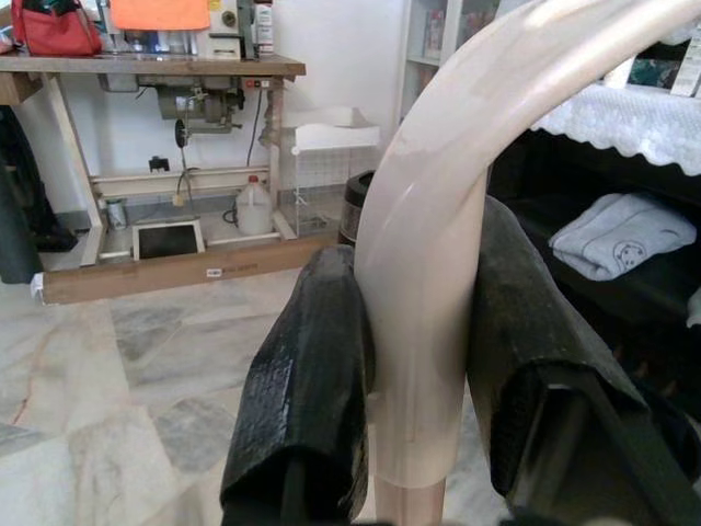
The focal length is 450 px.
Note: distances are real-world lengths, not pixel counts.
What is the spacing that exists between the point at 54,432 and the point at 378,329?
1169 mm

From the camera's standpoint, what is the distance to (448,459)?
10.0cm

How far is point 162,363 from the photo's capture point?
3.818ft

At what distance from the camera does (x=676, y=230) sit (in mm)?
826

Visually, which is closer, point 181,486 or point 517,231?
point 517,231

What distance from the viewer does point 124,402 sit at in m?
1.04

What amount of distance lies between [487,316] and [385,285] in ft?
0.05

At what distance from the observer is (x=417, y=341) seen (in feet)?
0.24

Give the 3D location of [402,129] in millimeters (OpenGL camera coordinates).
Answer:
(7, 18, -65)

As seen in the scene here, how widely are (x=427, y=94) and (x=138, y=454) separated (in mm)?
1075

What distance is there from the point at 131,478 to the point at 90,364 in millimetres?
390

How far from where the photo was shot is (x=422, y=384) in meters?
0.08

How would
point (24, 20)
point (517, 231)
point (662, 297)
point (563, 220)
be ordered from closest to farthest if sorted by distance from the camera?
point (517, 231), point (662, 297), point (563, 220), point (24, 20)

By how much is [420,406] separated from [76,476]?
3.481 feet

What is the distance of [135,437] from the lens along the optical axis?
95.9 cm

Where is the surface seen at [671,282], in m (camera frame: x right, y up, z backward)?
(0.562, -0.053, -0.778)

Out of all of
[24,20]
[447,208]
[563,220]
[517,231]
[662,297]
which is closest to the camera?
[447,208]

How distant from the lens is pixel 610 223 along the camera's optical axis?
85.2 cm

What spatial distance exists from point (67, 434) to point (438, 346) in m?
1.16

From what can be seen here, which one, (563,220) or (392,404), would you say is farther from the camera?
(563,220)

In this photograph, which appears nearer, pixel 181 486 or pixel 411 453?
pixel 411 453

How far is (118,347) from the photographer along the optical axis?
3.957 feet

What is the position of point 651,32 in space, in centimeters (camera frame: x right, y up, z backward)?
(4.1, 3.0, -6.2)
